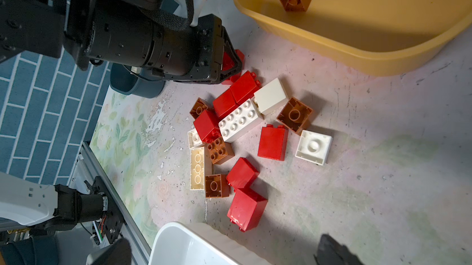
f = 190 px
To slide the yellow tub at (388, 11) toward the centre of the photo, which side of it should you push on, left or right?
Right

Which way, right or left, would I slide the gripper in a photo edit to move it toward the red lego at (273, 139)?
Right

